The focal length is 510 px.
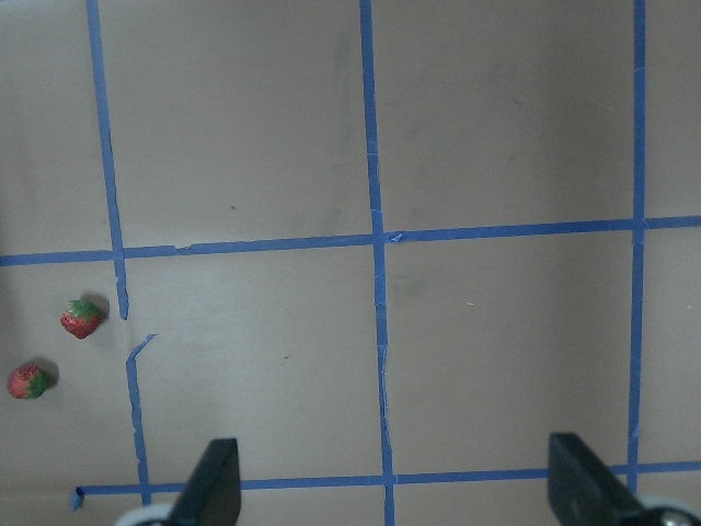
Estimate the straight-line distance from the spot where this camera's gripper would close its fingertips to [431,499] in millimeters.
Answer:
376

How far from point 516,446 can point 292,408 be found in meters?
0.215

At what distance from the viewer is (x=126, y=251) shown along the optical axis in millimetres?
465

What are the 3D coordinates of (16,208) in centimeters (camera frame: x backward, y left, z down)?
(-46.3, 30.6, -5.1)

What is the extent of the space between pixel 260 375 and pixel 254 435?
60 millimetres

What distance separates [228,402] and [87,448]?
148mm

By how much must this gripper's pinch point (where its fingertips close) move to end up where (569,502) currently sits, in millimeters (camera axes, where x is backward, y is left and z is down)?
(29, -44, 4)

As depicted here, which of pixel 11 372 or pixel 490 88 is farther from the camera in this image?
pixel 11 372

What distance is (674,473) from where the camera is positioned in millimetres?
480

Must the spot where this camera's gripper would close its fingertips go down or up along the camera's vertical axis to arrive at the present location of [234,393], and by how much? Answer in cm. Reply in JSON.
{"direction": "down", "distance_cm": 6.4}

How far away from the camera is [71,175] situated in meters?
0.458

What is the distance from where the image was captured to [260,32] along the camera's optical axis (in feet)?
1.438

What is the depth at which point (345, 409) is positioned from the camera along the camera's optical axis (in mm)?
480

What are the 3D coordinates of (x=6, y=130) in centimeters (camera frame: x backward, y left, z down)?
(-45.4, 31.1, -12.0)

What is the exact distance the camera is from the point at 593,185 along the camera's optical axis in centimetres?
44.8

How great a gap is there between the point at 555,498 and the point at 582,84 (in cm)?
39.5

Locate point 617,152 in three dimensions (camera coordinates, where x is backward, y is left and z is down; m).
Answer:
(-0.443, -0.232, -0.098)

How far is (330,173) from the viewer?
0.452m

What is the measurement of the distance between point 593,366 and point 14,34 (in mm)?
599

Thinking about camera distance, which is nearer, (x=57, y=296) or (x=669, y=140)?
(x=669, y=140)

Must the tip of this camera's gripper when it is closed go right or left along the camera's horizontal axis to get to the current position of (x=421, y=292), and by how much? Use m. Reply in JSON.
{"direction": "right", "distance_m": 0.051}

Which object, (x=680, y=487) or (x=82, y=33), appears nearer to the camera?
(x=82, y=33)

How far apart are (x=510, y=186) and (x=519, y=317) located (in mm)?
119

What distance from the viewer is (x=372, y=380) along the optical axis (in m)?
0.476

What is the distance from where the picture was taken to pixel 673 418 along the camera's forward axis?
0.473m
